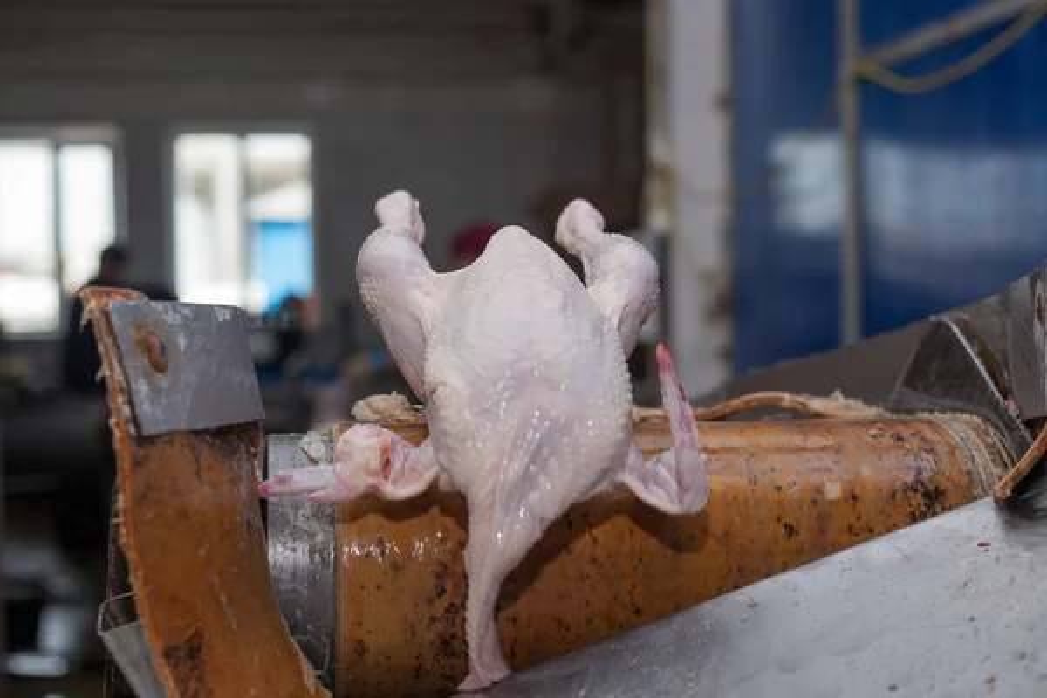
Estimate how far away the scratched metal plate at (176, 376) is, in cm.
95.2
